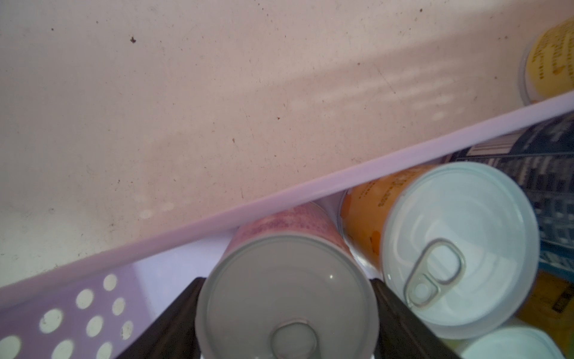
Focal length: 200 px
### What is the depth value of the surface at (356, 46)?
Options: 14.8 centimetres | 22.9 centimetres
14.8 centimetres

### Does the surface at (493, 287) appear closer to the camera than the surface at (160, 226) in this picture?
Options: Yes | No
Yes

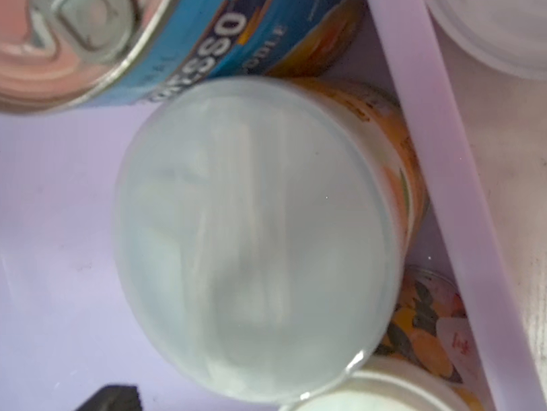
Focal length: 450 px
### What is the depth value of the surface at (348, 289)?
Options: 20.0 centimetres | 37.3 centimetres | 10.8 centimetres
10.8 centimetres

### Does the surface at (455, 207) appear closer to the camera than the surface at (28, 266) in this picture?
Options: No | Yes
Yes

